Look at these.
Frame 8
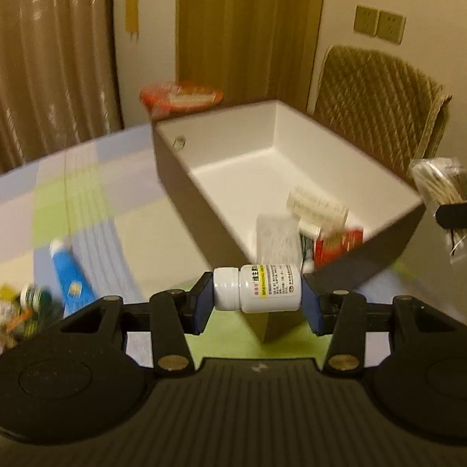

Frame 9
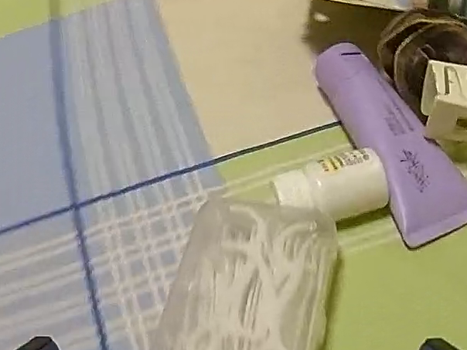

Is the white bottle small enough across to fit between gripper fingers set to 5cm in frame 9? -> yes
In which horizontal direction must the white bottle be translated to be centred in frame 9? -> left
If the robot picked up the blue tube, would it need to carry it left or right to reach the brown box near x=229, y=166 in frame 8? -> right
